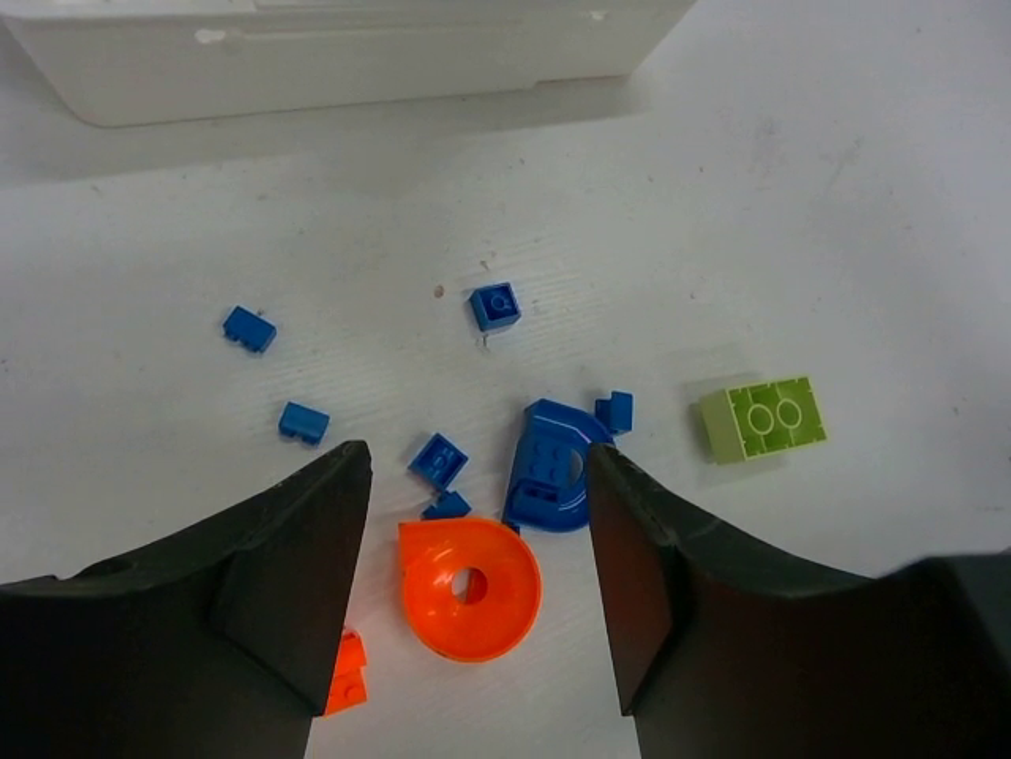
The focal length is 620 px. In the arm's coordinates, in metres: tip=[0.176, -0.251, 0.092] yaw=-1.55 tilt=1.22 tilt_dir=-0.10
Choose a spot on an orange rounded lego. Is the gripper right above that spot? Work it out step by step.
Orange rounded lego: pixel (482, 623)
Going straight down, the gripper lands at: (421, 502)
Offset right in the image ≈ 0.021 m
Offset up in the image ≈ -0.042 m
Image right, in the arm's axes = (cos(yaw), sin(yaw)) = (cos(-1.55), sin(-1.55)) = (0.021, -1.000)
Image up, in the arm's axes = (-sin(yaw), cos(yaw)) = (1.000, 0.021)
Move = offset right × image right + offset up × image up = 0.021 × (0.021, -1.000) + (-0.042) × (1.000, 0.021) = (-0.042, -0.022) m
New position = tip + move = (0.176, -0.251) + (-0.042, -0.022) = (0.134, -0.273) m
Distance to move = √((-0.042)² + (-0.022)²) = 0.047 m
Lined up (within 0.02 m)? 0.047 ≥ 0.02, so no
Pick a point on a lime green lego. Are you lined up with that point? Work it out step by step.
Lime green lego: pixel (755, 419)
Going straight down, the gripper lands at: (421, 502)
Offset right in the image ≈ 0.142 m
Offset up in the image ≈ 0.038 m
Image right, in the arm's axes = (cos(yaw), sin(yaw)) = (cos(-1.55), sin(-1.55)) = (0.021, -1.000)
Image up, in the arm's axes = (-sin(yaw), cos(yaw)) = (1.000, 0.021)
Move = offset right × image right + offset up × image up = 0.142 × (0.021, -1.000) + 0.038 × (1.000, 0.021) = (0.041, -0.141) m
New position = tip + move = (0.176, -0.251) + (0.041, -0.141) = (0.217, -0.392) m
Distance to move = √(0.041² + (-0.141)²) = 0.147 m
Lined up (within 0.02 m)? 0.147 ≥ 0.02, so no
